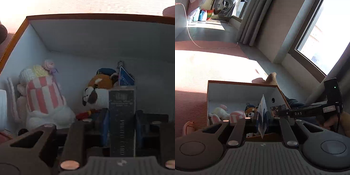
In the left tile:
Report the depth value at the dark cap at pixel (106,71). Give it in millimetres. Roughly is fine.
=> Around 281 millimetres
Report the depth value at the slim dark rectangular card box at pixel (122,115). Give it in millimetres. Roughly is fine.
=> Around 121 millimetres
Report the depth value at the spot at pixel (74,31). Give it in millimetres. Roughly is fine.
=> Around 309 millimetres
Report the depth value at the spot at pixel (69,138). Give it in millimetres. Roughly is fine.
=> Around 80 millimetres
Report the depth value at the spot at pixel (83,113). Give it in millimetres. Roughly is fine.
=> Around 263 millimetres
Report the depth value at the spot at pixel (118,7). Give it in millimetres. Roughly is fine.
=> Around 417 millimetres
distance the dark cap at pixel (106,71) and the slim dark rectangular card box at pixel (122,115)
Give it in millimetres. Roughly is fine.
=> Around 166 millimetres
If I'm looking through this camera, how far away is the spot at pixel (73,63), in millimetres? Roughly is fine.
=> Around 374 millimetres
